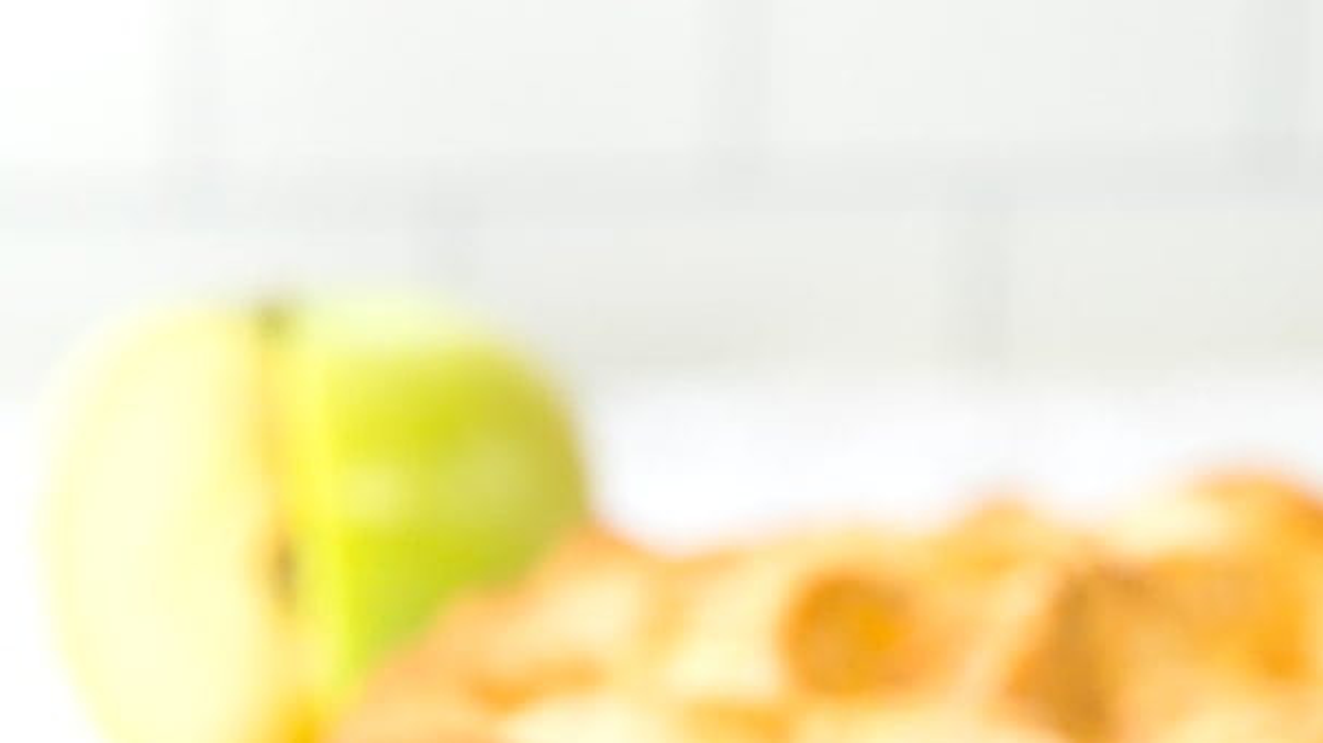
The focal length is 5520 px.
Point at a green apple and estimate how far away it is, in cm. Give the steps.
Location: (282, 526)
Edges: (93, 704), (488, 335)
Span in pixels = sqrt((488 - 93)^2 + (704 - 335)^2) = 541 px
True span ≈ 7.2 cm
Distance from the camera = focal length * true span / span in pixels = 5520 * 7.2 / 541 = 73.5 cm
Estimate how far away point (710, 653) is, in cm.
61.3
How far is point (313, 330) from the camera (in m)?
0.74
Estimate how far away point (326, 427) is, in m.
0.73
